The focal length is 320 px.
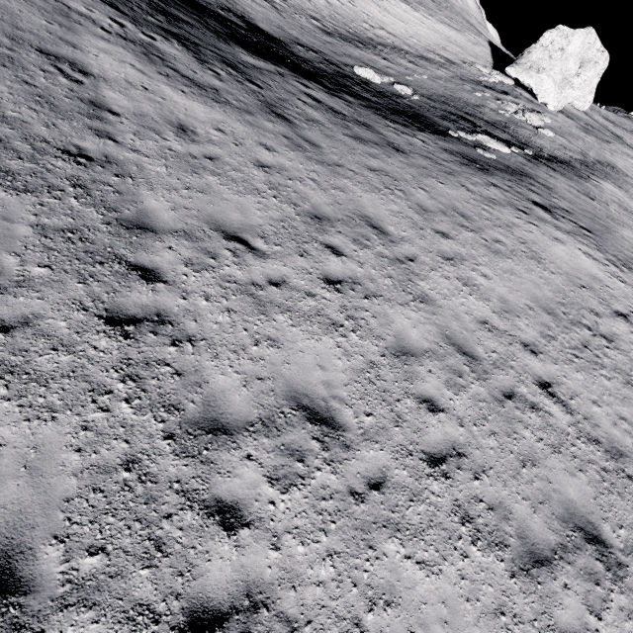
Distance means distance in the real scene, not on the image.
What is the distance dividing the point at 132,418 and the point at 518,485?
6.95 m

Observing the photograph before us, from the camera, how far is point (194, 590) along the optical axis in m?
3.69

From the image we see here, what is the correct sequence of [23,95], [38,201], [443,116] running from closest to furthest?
[38,201] → [23,95] → [443,116]

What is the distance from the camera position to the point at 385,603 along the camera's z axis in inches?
171

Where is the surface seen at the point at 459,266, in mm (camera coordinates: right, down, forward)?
(4191, -1465, 9281)

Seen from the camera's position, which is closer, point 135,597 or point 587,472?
point 135,597

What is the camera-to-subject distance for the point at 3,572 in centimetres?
321

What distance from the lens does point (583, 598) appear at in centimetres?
541

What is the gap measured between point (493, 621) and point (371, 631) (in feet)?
6.70

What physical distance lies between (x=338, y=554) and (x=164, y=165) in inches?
329

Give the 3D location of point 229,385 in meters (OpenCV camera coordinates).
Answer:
(-1.40, 1.11, 5.12)

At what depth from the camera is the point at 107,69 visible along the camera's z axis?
869 cm

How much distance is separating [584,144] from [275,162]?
3216 centimetres

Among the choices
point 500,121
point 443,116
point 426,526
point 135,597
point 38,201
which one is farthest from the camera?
point 500,121

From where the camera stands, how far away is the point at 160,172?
715 centimetres

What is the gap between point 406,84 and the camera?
22.6m

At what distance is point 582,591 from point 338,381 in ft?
18.0

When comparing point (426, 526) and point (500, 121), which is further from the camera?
point (500, 121)

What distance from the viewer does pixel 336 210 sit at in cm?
880

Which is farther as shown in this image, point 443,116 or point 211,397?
point 443,116

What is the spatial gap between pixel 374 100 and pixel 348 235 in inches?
489

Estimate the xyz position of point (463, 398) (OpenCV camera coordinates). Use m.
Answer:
(3.15, 1.75, 6.78)

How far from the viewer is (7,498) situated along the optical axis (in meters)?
3.49
